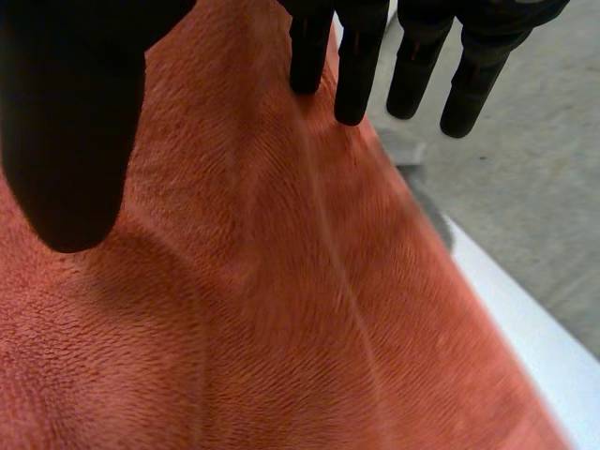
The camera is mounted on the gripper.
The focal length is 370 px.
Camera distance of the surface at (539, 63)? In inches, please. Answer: 20.4 in
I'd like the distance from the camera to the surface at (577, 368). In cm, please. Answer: 36.0 cm
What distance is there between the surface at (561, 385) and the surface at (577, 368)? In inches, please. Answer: 3.0 in
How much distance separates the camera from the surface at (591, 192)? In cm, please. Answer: 44.9 cm
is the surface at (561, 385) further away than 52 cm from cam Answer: No
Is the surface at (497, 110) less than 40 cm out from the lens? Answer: No
